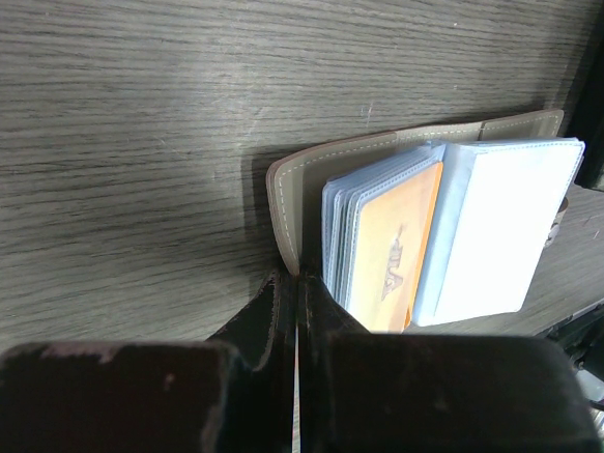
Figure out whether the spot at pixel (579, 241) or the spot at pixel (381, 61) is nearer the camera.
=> the spot at pixel (381, 61)
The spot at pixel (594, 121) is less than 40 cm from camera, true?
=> Yes.
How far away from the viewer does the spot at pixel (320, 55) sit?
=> Roughly 12.1 cm.
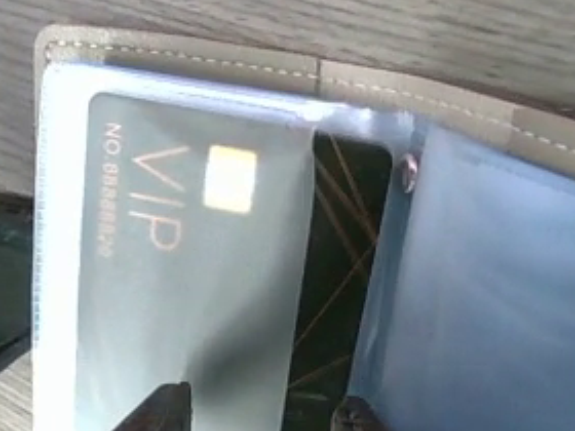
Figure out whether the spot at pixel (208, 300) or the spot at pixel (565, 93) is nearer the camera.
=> the spot at pixel (565, 93)
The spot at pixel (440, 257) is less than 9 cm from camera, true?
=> No.
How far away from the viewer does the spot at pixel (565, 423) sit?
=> Roughly 11.2 cm.
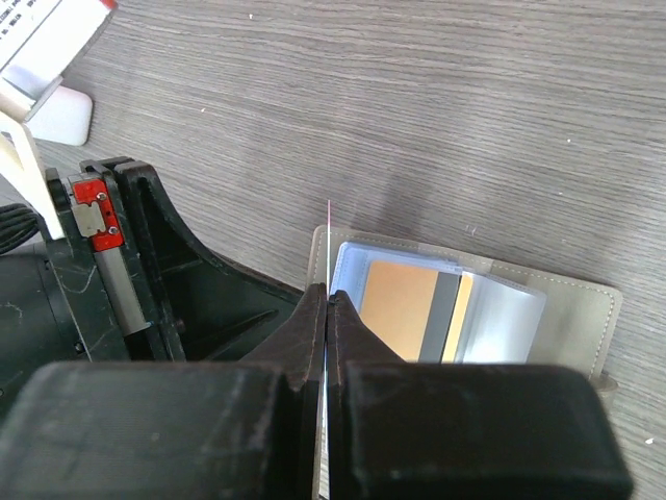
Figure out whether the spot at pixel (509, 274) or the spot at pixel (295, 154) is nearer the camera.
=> the spot at pixel (509, 274)
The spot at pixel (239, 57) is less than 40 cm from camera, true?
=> Yes.
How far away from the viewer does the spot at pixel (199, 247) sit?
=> Roughly 14.6 cm.
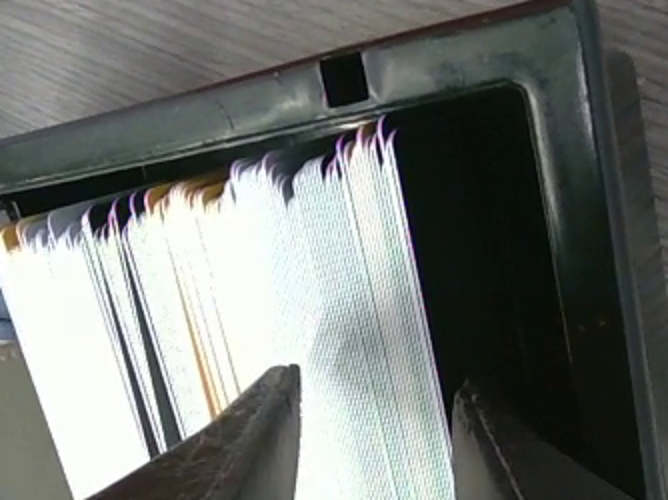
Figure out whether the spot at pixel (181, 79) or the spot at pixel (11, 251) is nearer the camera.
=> the spot at pixel (11, 251)
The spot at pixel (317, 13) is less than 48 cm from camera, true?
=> Yes.
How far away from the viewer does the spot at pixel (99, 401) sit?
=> Roughly 18.1 cm.
